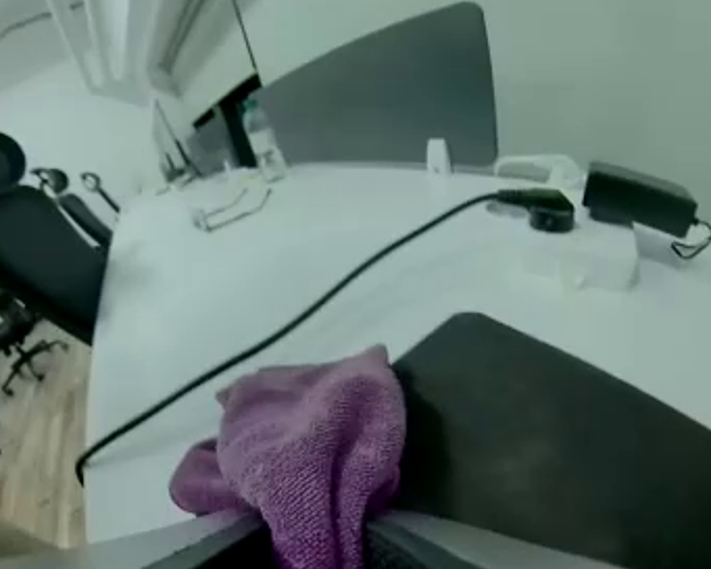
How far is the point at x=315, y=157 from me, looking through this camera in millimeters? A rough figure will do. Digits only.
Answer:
832
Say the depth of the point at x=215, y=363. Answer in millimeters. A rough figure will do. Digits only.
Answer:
221
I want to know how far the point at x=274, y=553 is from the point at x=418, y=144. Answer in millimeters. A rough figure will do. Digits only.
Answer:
608
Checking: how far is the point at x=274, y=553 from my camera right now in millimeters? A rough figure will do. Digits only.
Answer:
71
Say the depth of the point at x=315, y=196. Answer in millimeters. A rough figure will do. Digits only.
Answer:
578
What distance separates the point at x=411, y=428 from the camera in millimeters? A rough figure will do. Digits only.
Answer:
144
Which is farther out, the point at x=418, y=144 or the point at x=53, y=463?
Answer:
point at x=53, y=463
